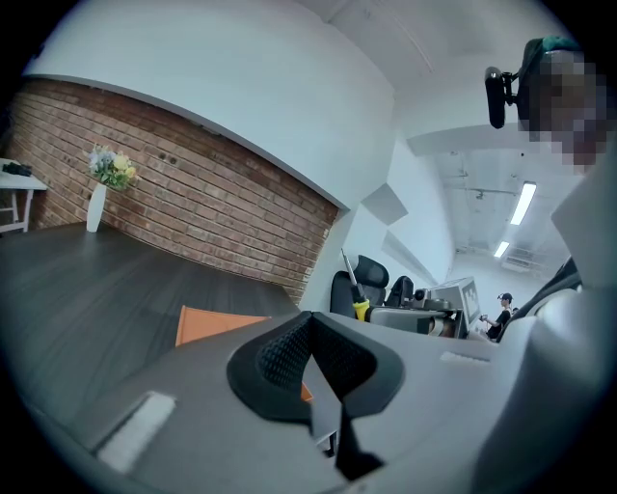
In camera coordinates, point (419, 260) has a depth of 1.863 m.
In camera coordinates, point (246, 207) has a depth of 0.762 m.
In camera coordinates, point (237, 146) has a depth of 0.656 m.
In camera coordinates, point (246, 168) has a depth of 0.712 m.
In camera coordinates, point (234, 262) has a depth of 0.788 m.
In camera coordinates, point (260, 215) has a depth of 0.813 m.
